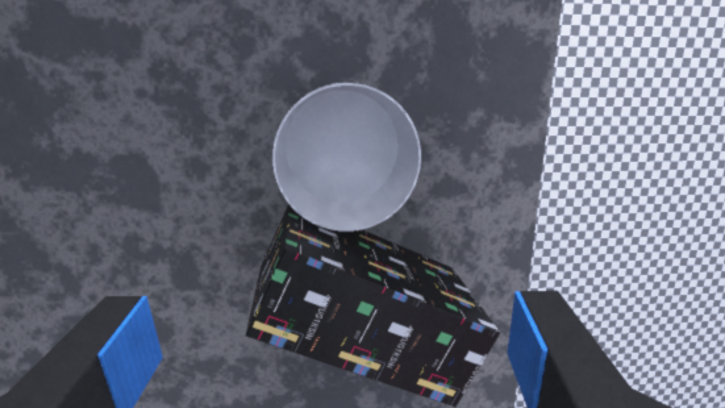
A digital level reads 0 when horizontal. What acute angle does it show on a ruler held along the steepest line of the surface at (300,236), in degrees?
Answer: 90 degrees
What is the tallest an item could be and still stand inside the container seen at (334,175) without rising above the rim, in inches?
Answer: 2.2 inches
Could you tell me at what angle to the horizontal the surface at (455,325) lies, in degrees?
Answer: 1 degree
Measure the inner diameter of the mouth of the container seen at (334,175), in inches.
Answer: 4.1 inches
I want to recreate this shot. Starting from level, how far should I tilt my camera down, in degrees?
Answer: 74 degrees
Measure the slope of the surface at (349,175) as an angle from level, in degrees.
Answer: 0 degrees
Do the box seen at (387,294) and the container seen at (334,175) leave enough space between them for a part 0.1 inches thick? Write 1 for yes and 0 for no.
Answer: 1
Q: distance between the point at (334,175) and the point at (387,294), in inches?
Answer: 5.2 inches
